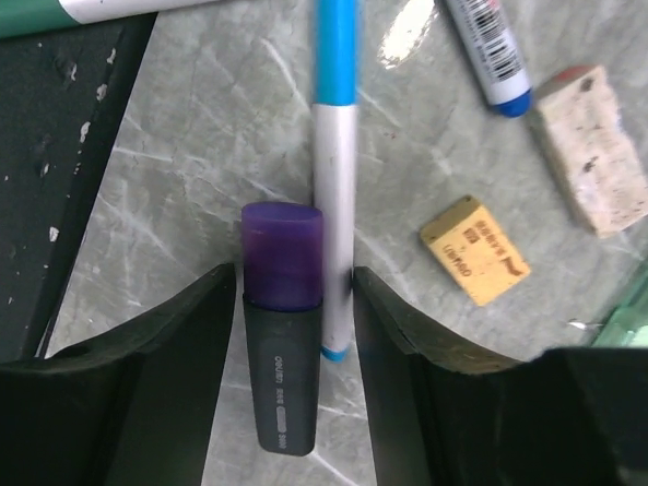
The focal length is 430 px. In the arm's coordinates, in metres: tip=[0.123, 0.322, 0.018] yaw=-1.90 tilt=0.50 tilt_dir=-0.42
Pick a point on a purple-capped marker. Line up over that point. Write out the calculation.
Purple-capped marker: at (282, 234)
Spot straight below the gripper: (291, 274)
Offset right in the image ~ -0.002 m
Offset up in the image ~ 0.021 m
Image right, in the arm's axes = (cos(yaw), sin(yaw)) = (cos(-1.90), sin(-1.90)) = (-0.323, -0.946)
Image up, in the arm's axes = (-sin(yaw), cos(yaw)) = (0.946, -0.323)
Move = offset right * image right + offset up * image up = -0.002 * (-0.323, -0.946) + 0.021 * (0.946, -0.323) = (0.021, -0.005) m
Target = tip + move = (0.123, 0.322) + (0.021, -0.005) = (0.144, 0.317) m
Distance to move = sqrt(0.021**2 + (-0.005)**2) = 0.022 m
Lined up before the move (within 0.02 m)? 0.022 >= 0.02, so no
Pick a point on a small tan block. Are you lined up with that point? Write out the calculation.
Small tan block: at (467, 240)
Spot straight below the gripper: (291, 274)
Offset right in the image ~ 0.057 m
Offset up in the image ~ 0.015 m
Image right, in the arm's axes = (cos(yaw), sin(yaw)) = (cos(-1.90), sin(-1.90)) = (-0.323, -0.946)
Image up, in the arm's axes = (-sin(yaw), cos(yaw)) = (0.946, -0.323)
Move = offset right * image right + offset up * image up = 0.057 * (-0.323, -0.946) + 0.015 * (0.946, -0.323) = (-0.004, -0.059) m
Target = tip + move = (0.123, 0.322) + (-0.004, -0.059) = (0.119, 0.263) m
Distance to move = sqrt((-0.004)**2 + (-0.059)**2) = 0.059 m
Lined up (within 0.02 m)? 0.059 >= 0.02, so no
